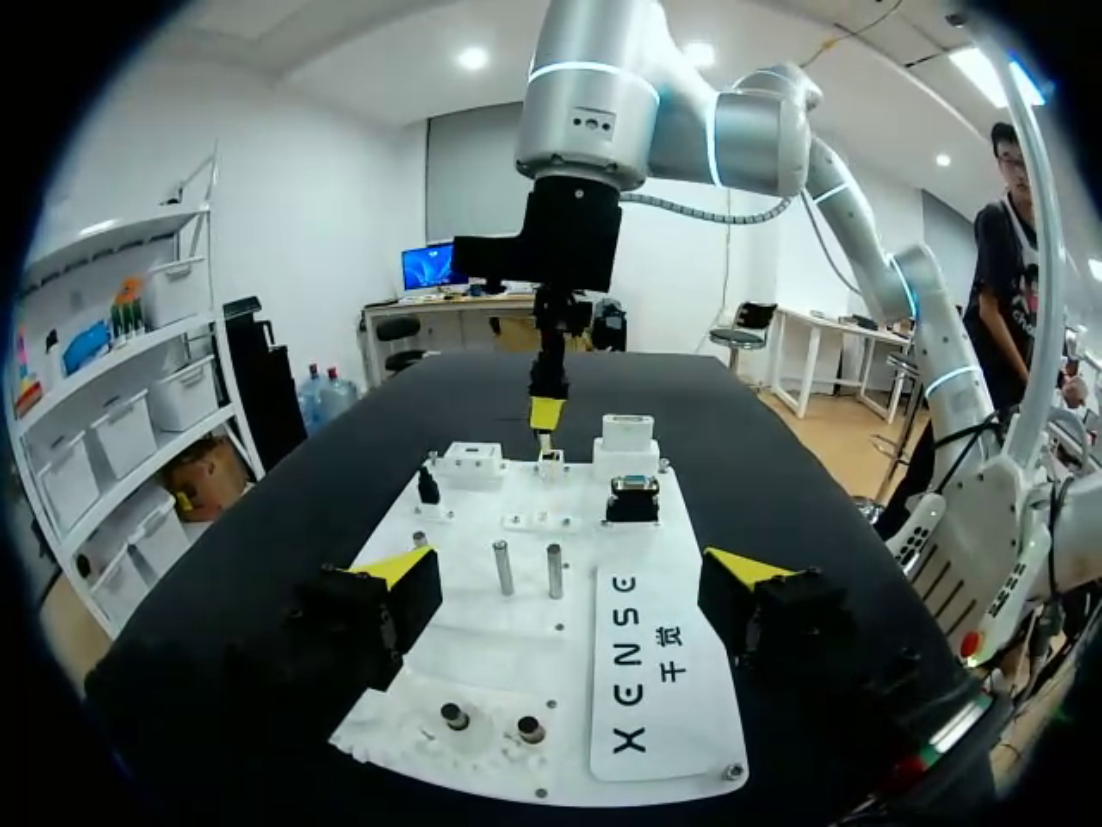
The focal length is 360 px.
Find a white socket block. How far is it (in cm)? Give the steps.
Pixel: (625, 431)
Edge pixels: (603, 434), (651, 434)
Size in pixels = 651 − 603 = 48 px
Physical size ≈ 4.3 cm
Distance = focal length × physical size ÷ size in pixels = 360 × 4.3 ÷ 48 = 32.2 cm
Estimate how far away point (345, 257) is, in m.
2.103
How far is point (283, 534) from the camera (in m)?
0.241
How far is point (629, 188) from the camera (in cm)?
21.3
